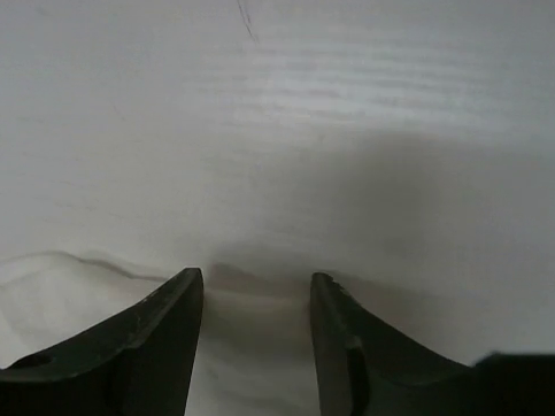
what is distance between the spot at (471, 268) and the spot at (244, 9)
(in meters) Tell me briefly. ~0.110 meters
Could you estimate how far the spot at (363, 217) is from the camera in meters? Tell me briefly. Approximately 0.147 meters.
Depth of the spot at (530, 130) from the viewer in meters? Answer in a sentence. I'd estimate 0.134 meters.
